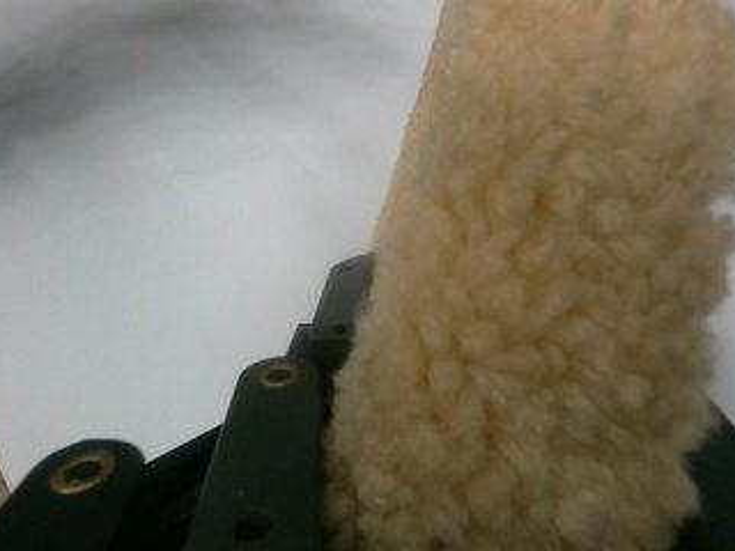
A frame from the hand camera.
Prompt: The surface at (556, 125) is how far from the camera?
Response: Looks like 6.4 cm.

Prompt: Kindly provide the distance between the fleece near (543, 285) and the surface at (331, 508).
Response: Close to 3.8 cm.

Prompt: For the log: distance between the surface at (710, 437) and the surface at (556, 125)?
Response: approx 4.5 cm

